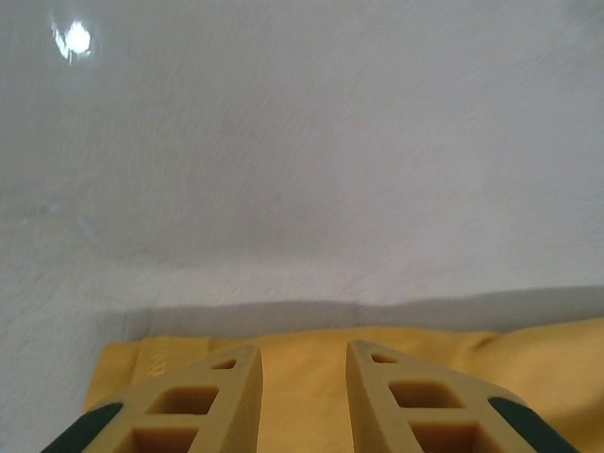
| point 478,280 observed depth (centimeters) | 15 |
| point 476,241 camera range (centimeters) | 15 |
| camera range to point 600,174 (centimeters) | 15 |
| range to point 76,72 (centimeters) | 15 |
